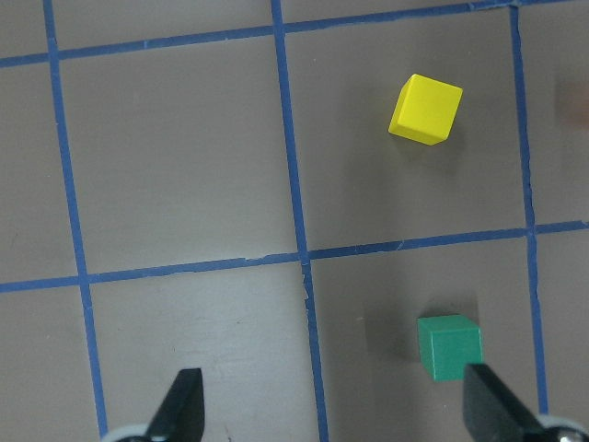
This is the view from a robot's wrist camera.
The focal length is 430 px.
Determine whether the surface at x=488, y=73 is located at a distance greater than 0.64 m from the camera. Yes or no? No
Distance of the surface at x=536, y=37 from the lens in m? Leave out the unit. 0.438
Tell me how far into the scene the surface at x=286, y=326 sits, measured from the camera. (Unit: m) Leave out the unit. 0.458
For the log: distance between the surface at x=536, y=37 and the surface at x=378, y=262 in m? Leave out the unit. 0.283
